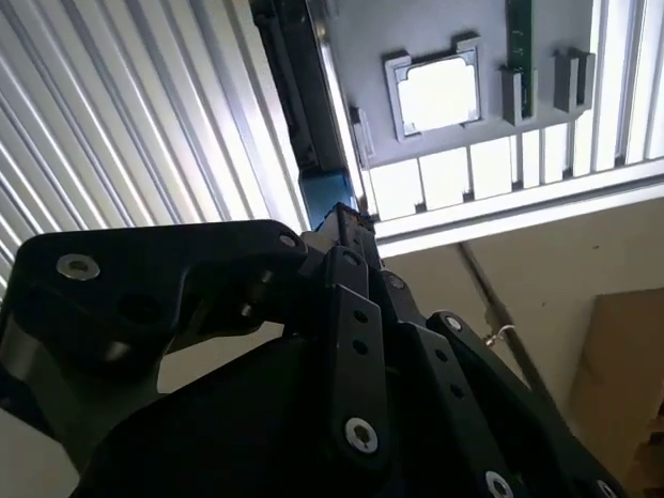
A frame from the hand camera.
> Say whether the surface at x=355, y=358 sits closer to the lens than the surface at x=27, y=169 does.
yes
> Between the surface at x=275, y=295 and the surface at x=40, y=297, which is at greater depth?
the surface at x=275, y=295
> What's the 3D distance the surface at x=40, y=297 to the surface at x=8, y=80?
31.6 centimetres
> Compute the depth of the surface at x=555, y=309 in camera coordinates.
113.4 centimetres
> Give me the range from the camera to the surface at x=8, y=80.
29.2 centimetres
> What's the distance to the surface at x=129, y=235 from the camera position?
8.6 centimetres
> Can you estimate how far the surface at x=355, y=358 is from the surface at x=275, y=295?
3.5 centimetres
